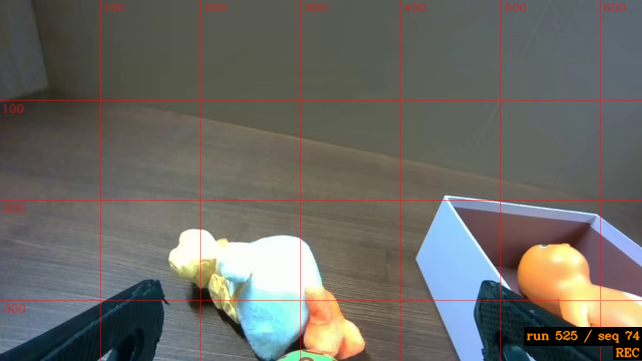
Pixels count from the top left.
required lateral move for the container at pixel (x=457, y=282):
right
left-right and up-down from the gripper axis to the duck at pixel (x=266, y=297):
left: 40 mm and down: 106 mm
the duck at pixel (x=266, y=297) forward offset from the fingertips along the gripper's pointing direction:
104 mm
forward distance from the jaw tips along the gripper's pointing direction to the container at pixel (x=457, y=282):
156 mm
